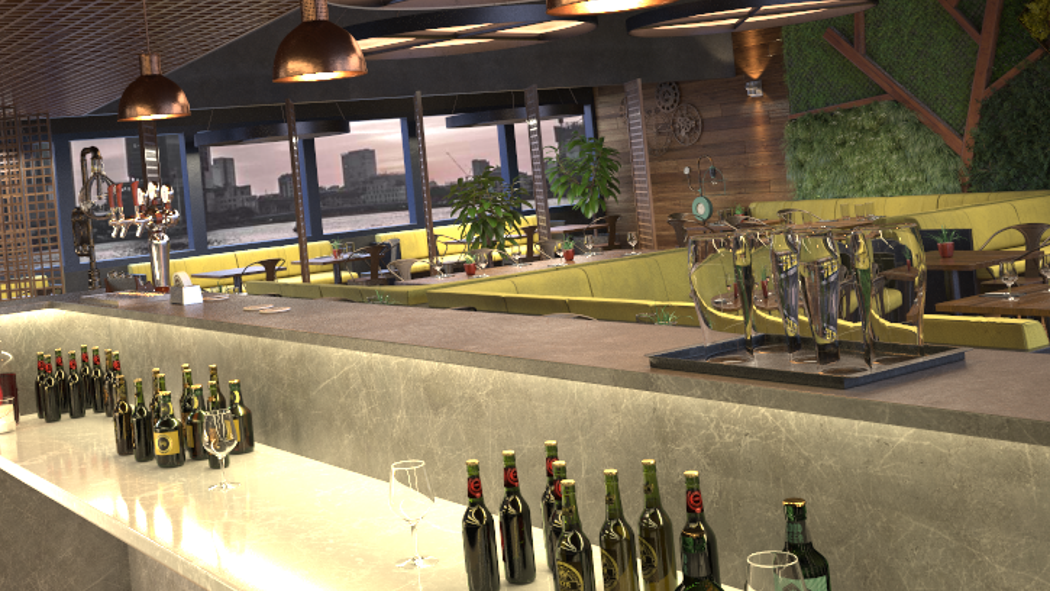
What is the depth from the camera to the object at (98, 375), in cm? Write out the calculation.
Opposite edges: (96, 346), (99, 412)
True size across the line of sight ~ 26.0 cm
Apparent size = sqrt((99 - 96)**2 + (412 - 346)**2) = 66 px
Focal length ~ 1280 px
Depth = focal length * true size / apparent size = 1280 * 26.0 / 66 = 504.2 cm
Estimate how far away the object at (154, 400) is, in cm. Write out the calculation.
Opposite edges: (157, 367), (154, 427)
True size across the line of sight ~ 19.6 cm
Apparent size = sqrt((157 - 154)**2 + (427 - 367)**2) = 60 px
Depth = focal length * true size / apparent size = 1280 * 19.6 / 60 = 418.1 cm
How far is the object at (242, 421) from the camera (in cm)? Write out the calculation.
Opposite edges: (236, 379), (244, 453)
True size across the line of sight ~ 23.3 cm
Apparent size = sqrt((244 - 236)**2 + (453 - 379)**2) = 74 px
Depth = focal length * true size / apparent size = 1280 * 23.3 / 74 = 403.0 cm
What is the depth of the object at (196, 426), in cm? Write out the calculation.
Opposite edges: (196, 384), (196, 460)
True size across the line of sight ~ 23.5 cm
Apparent size = 460 - 384 = 76 px
Depth = focal length * true size / apparent size = 1280 * 23.5 / 76 = 395.8 cm
